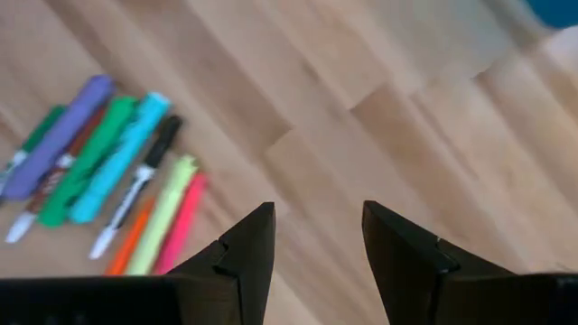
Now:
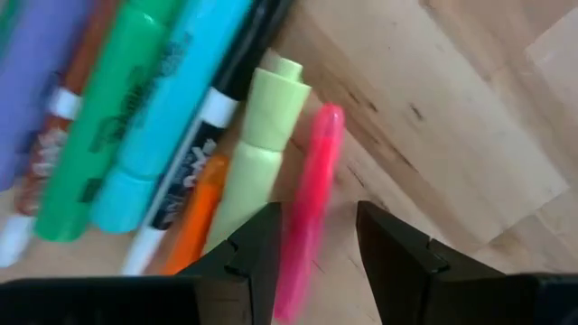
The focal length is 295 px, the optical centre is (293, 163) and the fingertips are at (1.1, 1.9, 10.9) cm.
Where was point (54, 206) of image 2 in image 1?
[50, 208]
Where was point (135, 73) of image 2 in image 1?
[101, 150]
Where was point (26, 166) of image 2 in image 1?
[37, 189]
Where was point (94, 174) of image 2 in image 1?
[73, 194]
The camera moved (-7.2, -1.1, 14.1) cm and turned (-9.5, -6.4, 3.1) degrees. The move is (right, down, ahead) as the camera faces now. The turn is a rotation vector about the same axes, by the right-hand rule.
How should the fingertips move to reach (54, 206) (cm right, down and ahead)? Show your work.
In image 1: (50, 208)
Lens distortion: small
Without the rotation = (50, 208) rotated by (9.5, 6.4, -3.1) degrees = (105, 168)
Shift in x = 105 - 54 = 51 px
Pixels from centre = 105 - 293 = -188 px
Depth = (focal length × move right - pixels from centre × move ahead) / shift = (295 × (-7.2) - (-188) × 14.1) / 51 = (-2124 - (-2650.8)) / 51 = 526.8 / 51 = 10.3 cm
Right of the camera ≈ -8.5 cm
Down from the camera ≈ 1.5 cm
Offset = (right, down, depth) - fingertips = (-8.5, 1.5, 10.3) - (1.1, 1.9, 10.9) = (-9.6, -0.4, -0.6) cm
If I closed now, would that point be between the fingertips? no
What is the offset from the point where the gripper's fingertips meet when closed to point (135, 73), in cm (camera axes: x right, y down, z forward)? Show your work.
In image 1: (101, 150)
Lens distortion: small
Without the rotation = (101, 150) rotated by (9.5, 6.4, -3.1) degrees = (140, 112)
Shift in y = 112 - 73 = 39 px
Pixels from centre = 112 - 163 = -51 px
Depth = (focal length × move down - pixels from centre × move ahead) / shift = (295 × (-1.1) - (-51) × 14.1) / 39 = (-324.5 - (-719.1)) / 39 = 394.6 / 39 = 10.1 cm
Right of the camera = (x - centre x) × depth / focal length = (135 - 293) × 10.1 / 295 = -5.4 cm
Down from the camera = (y - centre y) × depth / focal length = (73 - 163) × 10.1 / 295 = -3.1 cm
Offset = (right, down, depth) - fingertips = (-5.4, -3.1, 10.1) - (1.1, 1.9, 10.9) = (-6.5, -5.0, -0.8) cm
If I closed now, would that point be between the fingertips? no
